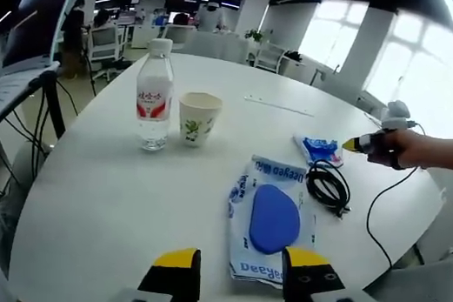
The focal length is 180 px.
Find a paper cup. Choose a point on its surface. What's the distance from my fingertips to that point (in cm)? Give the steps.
Where the fingertips would meet: pixel (238, 241), depth: about 12.4 cm
Paper cup: pixel (200, 108), depth: about 26.0 cm
Forward = object depth - fingertip depth = 26.0 - 12.4 = 13.6 cm
Right of the fingertips: about -6.0 cm
Down from the fingertips: about -14.3 cm
Total distance = sqrt(forward^2 + right^2 + down^2) = sqrt(13.6^2 + (-6.0)^2 + (-14.3)^2) = 20.6 cm
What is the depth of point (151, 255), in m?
0.168
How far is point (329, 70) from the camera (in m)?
3.000
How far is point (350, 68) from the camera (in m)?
2.478
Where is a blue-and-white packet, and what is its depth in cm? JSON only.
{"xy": [250, 265], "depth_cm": 17.8}
